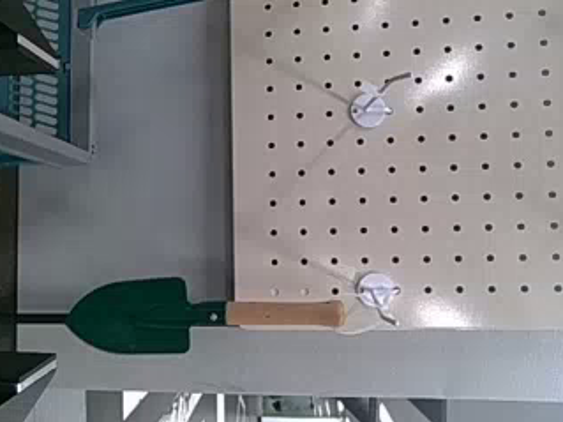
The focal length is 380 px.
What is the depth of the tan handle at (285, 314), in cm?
28.1
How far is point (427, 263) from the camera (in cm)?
36.1
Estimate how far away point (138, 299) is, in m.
0.312
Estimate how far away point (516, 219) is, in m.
0.355
